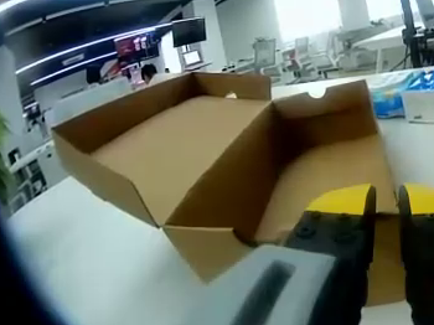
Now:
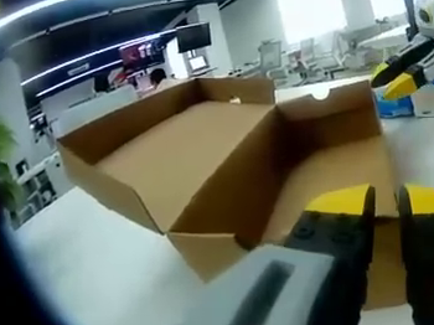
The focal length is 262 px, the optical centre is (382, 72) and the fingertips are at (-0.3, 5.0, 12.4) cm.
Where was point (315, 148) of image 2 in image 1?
[310, 146]
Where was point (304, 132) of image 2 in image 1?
[299, 129]
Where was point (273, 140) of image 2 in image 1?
[269, 137]
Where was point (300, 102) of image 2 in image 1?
[296, 99]
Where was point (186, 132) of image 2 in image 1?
[182, 125]
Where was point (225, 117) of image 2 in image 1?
[220, 112]
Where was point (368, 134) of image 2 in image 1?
[365, 133]
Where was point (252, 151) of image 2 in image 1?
[248, 147]
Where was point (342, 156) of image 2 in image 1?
[338, 155]
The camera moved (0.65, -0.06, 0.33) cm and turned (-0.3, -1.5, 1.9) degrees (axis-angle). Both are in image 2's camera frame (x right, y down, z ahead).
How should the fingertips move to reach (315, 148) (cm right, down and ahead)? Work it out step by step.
Same point in image 1: (310, 146)
Lens distortion: small
With the camera's turn undone = (310, 146) rotated by (0.3, 1.5, -1.9) degrees = (320, 146)
Parallax in x = 320 - 315 = 5 px, too small to triangulate
Depth by eye ≈ 36.2 cm
Right of the camera ≈ -9.7 cm
Down from the camera ≈ 11.1 cm
From the fingertips = (right, down, depth) - fingertips = (-9.7, 11.1, 36.2) - (-0.3, 5.0, 12.4) = (-9.4, 6.1, 23.8) cm
Between the fingers? no
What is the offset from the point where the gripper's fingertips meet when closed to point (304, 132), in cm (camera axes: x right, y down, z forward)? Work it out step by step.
Same point in image 1: (299, 129)
Lens distortion: small
With the camera's turn undone = (299, 129) rotated by (0.3, 1.5, -1.9) degrees = (308, 130)
Parallax in x = 308 - 304 = 4 px, too small to triangulate
Depth by eye ≈ 36.0 cm
Right of the camera ≈ -11.3 cm
Down from the camera ≈ 8.7 cm
From the fingertips = (right, down, depth) - fingertips = (-11.3, 8.7, 36.0) - (-0.3, 5.0, 12.4) = (-11.0, 3.7, 23.6) cm
Between the fingers? no
